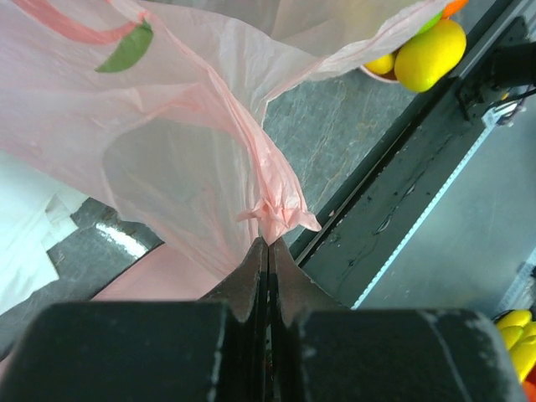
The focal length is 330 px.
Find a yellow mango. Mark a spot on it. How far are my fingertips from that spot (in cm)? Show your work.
Where the fingertips would meet: at (269, 243), depth: about 14.9 cm
Yellow mango: at (432, 52), depth: about 36.9 cm
Ahead = object depth - fingertip depth = 36.9 - 14.9 = 22.0 cm
Right of the fingertips: about 18.3 cm
Down from the fingertips: about -18.9 cm
Total distance = sqrt(ahead^2 + right^2 + down^2) = sqrt(22.0^2 + 18.3^2 + (-18.9)^2) = 34.3 cm
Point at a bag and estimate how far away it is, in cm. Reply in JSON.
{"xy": [135, 100], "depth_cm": 26.6}
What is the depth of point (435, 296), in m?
0.575
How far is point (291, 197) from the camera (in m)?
0.149
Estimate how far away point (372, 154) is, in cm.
46.9
